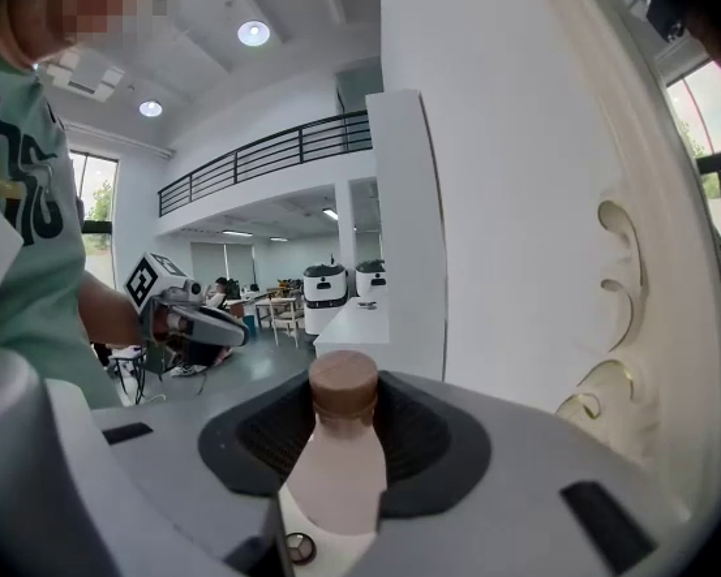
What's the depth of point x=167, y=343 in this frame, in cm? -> roughly 20.3 centimetres
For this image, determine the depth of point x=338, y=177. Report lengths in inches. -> roughly 112.0 inches
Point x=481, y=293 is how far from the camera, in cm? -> roughly 47.9 centimetres
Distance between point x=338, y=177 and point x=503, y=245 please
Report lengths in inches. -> roughly 120.8 inches
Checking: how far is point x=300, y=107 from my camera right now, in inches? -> roughly 116.0 inches
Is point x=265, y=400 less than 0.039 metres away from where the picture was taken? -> nope
